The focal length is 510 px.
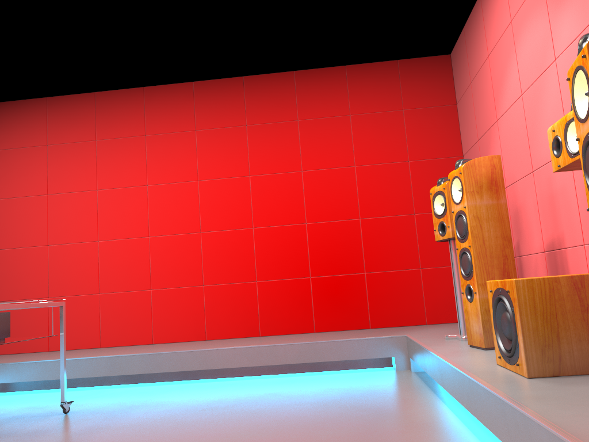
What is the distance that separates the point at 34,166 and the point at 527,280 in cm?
472

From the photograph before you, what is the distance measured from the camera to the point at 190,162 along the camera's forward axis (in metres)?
4.92

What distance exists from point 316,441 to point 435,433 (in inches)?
19.7

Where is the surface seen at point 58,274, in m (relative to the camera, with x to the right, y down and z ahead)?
(-2.25, 0.51, 4.87)

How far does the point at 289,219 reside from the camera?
4766mm

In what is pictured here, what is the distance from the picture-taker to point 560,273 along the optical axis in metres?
2.90

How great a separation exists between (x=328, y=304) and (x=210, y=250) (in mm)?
1209

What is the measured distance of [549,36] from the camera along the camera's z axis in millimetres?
2790

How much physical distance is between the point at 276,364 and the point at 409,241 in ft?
5.57

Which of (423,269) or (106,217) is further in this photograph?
(106,217)

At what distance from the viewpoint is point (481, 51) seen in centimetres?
394

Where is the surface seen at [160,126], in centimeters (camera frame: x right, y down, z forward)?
(-131, -93, 499)

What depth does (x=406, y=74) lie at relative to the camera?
4.86 meters

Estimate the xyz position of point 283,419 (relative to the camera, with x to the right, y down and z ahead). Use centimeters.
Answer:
(-5, 99, 255)

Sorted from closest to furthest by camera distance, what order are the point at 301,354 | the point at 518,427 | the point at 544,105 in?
the point at 518,427, the point at 544,105, the point at 301,354

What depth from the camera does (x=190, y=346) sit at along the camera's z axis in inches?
167

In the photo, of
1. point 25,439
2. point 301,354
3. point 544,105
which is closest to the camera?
point 25,439

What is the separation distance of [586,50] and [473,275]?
1.56 meters

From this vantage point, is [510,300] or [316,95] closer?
[510,300]

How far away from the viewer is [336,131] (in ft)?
15.9

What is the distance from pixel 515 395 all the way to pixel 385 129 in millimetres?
3492

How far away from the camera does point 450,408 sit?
2524 millimetres

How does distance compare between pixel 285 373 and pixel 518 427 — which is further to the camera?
pixel 285 373
